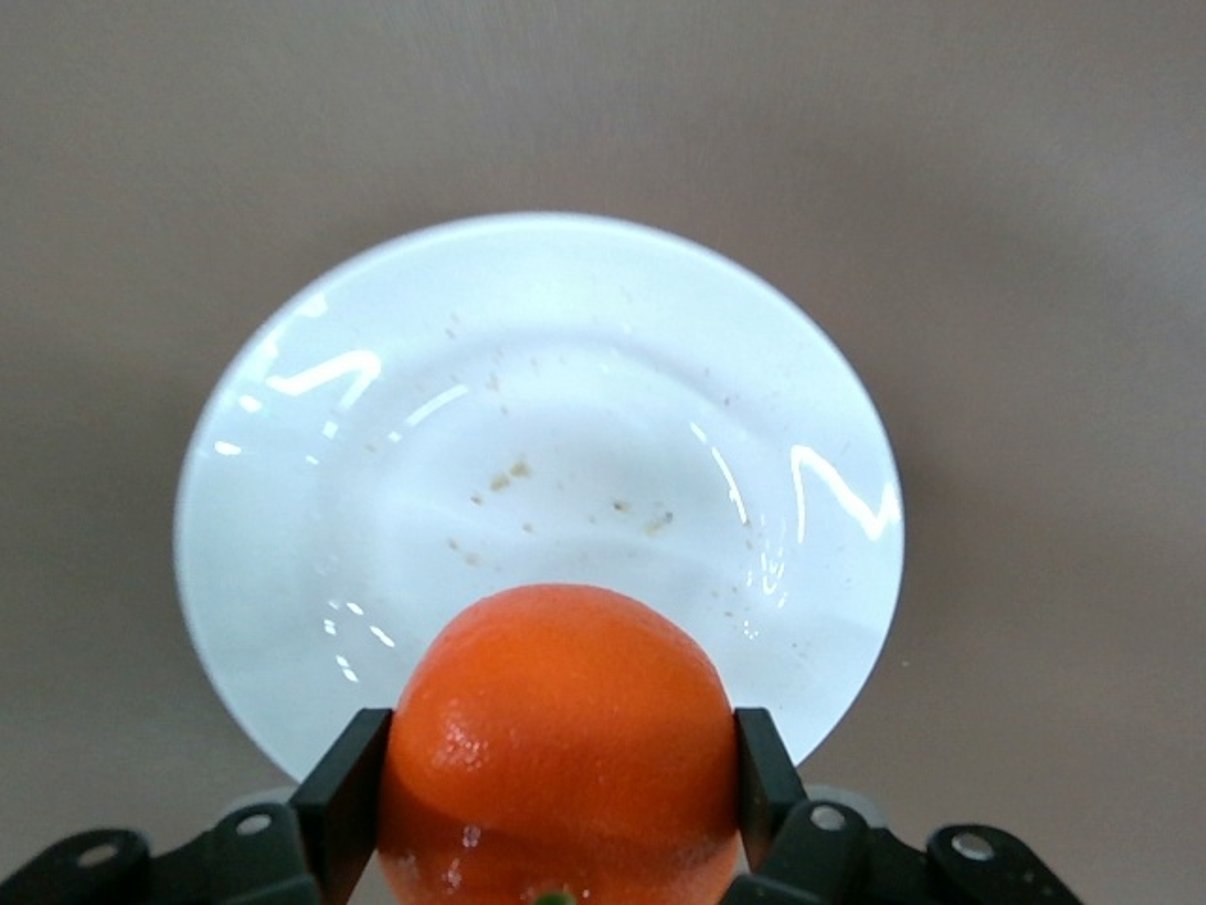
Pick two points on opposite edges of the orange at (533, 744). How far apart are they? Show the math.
True size ≈ 6.5 cm
Edge pixels: (389, 744), (735, 744)
Size in the image = 735 - 389 = 346 px
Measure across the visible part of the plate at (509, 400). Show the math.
True size ≈ 21.9 cm
Edge pixels: (177, 502), (895, 478)
Size in the image = √((895 - 177)² + (502 - 478)²) = 718 px
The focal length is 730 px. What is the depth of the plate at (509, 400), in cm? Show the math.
Distance from the camera = focal length × true size / size in the image = 730 × 21.9 / 718 = 22.3 cm
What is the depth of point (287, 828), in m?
0.110
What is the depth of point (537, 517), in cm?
25.5
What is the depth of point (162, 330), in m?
0.230
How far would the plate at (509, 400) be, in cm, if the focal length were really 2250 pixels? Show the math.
Distance from the camera = focal length × true size / size in the image = 2250 × 21.9 / 718 = 68.6 cm
